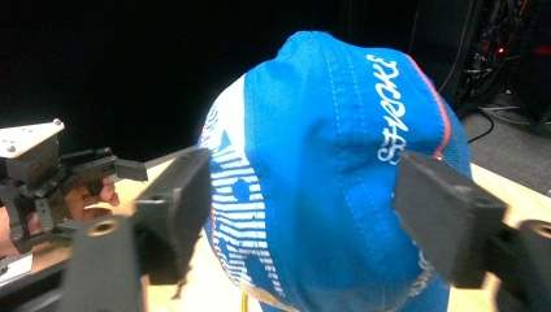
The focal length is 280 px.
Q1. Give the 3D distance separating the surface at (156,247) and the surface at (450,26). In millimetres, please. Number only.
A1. 1421

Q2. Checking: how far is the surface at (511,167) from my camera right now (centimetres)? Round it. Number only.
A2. 129

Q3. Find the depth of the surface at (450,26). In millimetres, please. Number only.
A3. 1146

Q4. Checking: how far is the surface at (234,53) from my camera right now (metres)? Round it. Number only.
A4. 1.24

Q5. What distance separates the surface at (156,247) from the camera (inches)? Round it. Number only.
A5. 3

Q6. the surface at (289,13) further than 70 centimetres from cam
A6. Yep

